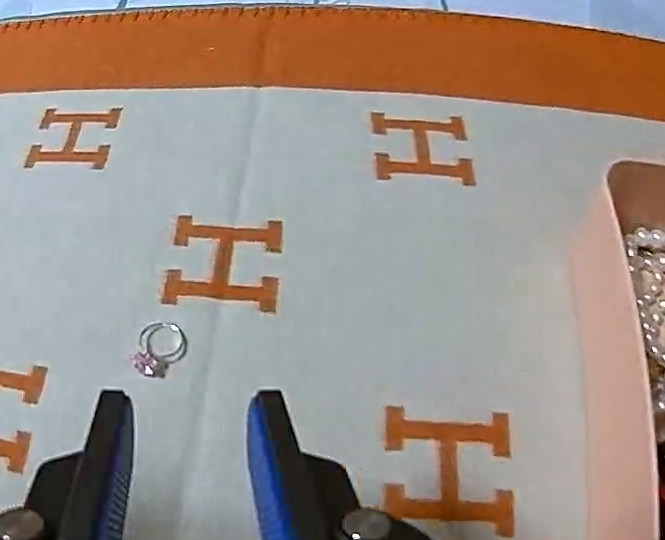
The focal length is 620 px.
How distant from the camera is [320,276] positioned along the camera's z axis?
0.24 m

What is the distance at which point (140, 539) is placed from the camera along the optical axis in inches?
7.21

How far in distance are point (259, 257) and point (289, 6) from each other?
0.608 ft

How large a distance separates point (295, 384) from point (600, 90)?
9.38 inches

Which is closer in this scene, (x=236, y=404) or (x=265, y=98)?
(x=236, y=404)

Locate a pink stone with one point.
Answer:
(163, 347)

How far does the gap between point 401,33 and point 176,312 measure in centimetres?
21.0

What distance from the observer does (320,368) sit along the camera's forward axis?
0.22 meters

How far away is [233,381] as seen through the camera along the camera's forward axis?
21.7 centimetres

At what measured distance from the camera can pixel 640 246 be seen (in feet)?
0.80

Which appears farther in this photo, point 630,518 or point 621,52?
point 621,52

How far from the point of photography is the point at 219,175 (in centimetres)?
27.2

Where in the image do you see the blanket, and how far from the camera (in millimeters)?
(287, 202), 263 millimeters

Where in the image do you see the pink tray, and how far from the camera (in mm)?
(601, 362), 203 mm

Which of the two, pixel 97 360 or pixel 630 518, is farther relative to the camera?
pixel 97 360

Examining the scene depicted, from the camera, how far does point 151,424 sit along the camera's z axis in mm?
206

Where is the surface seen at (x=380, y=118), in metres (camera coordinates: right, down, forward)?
(0.025, -0.073, 0.293)

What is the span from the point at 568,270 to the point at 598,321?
1.63 inches

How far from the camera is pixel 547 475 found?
200 millimetres

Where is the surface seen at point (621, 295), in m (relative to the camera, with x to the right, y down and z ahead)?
(0.099, 0.009, 0.191)
